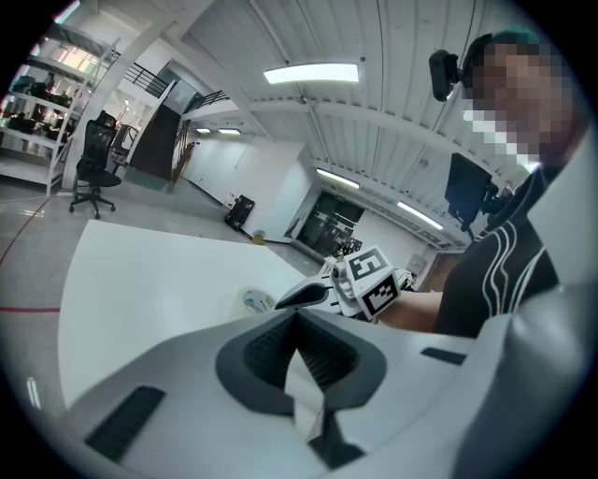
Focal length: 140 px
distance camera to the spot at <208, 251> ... 46 centimetres
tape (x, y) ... <253, 299>
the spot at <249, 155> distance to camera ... 361 centimetres
